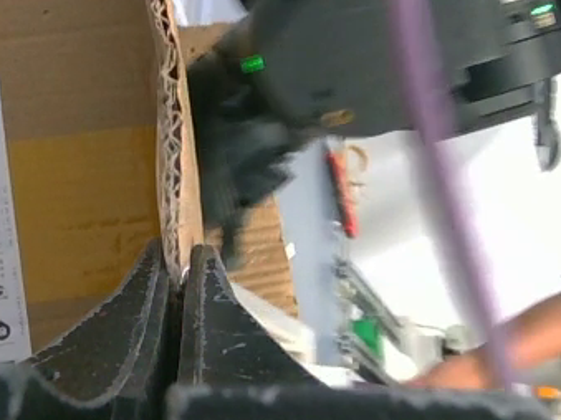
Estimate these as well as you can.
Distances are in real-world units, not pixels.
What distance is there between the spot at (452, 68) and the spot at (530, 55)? Somewhere around 7.7cm.
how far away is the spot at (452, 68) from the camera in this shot It's 18.1cm away.
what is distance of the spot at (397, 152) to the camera About 127.4cm.
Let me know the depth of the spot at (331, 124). 18.7cm or so.
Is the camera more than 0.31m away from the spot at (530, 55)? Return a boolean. False
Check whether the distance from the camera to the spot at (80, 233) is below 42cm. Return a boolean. True
